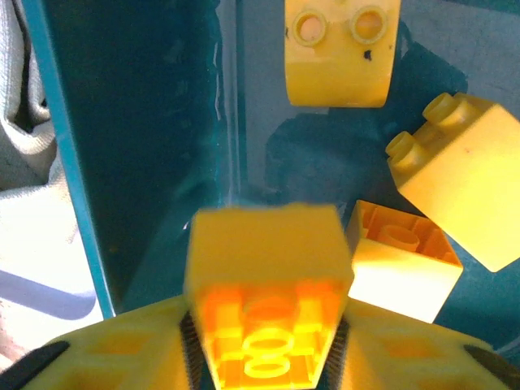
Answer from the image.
Suppose the orange lego located at [270, 275] and the yellow plastic brick located at [456, 168] switched positions. On which side of the orange lego located at [270, 275] would the yellow plastic brick located at [456, 168] then be, right or left?
=> left
A vertical line sweeps across the photo from left to right. Which does it reach last, the orange lego located at [270, 275] or the yellow plastic brick located at [456, 168]?
=> the yellow plastic brick
